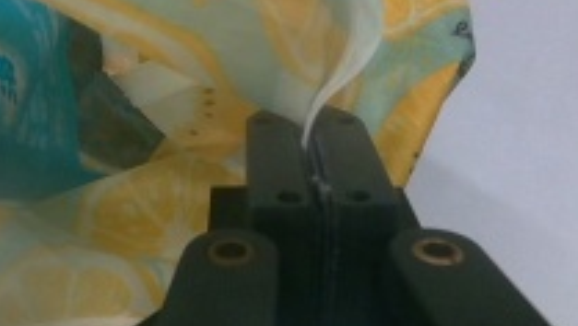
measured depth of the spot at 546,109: 290 millimeters.
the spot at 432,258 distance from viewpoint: 72 millimeters.
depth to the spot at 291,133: 102 millimeters.
